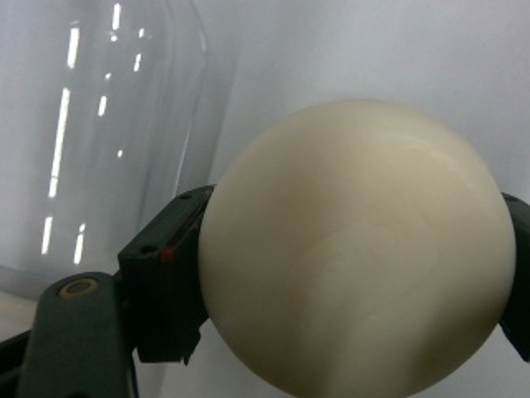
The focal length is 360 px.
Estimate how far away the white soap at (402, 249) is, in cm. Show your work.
Real size ≈ 6.3 cm
Opposite edges: (199, 249), (514, 249)
Apparent size = 514 − 199 = 315 px
Depth = focal length × real size / apparent size = 360 × 6.3 / 315 = 7.2 cm
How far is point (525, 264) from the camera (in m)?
0.073
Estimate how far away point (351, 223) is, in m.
0.065
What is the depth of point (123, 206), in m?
0.105
